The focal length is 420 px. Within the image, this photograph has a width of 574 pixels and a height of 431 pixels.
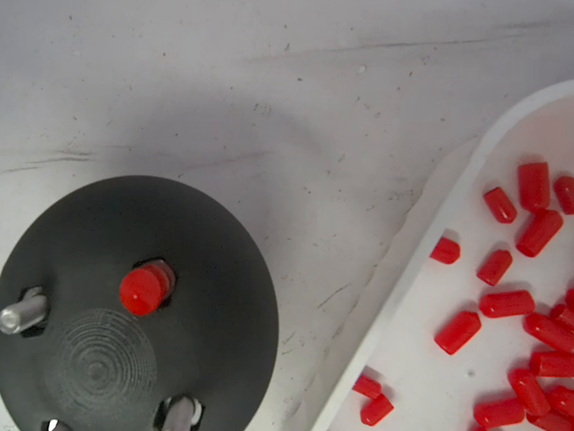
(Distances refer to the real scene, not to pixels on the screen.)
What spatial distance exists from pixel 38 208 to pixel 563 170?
286 mm

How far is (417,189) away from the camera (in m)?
0.25

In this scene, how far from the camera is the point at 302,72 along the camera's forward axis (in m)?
0.24

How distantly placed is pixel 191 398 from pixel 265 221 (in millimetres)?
127

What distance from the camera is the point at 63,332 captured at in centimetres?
11.4

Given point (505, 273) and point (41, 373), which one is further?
point (505, 273)

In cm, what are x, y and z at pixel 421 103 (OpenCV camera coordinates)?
(6.8, -5.5, 25.2)

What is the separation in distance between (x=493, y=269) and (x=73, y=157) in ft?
0.77

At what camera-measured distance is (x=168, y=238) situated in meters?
0.13

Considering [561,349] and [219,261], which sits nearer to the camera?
[219,261]

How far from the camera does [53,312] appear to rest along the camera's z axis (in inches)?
4.53

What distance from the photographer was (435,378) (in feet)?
0.81

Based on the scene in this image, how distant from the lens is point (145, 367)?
11.7 cm

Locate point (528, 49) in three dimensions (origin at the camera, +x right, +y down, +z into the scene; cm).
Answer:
(12.1, -8.0, 26.0)

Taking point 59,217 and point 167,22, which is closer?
point 59,217

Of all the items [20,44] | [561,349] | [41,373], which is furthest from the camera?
[561,349]

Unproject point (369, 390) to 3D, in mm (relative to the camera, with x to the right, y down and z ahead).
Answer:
(42, 89, 237)

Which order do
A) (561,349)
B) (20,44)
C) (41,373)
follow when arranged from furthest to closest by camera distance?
1. (561,349)
2. (20,44)
3. (41,373)

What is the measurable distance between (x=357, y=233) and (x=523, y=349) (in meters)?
0.10

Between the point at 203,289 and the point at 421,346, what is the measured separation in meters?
0.16

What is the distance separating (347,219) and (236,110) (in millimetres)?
84

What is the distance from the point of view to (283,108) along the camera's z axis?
0.24m

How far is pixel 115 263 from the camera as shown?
0.12m
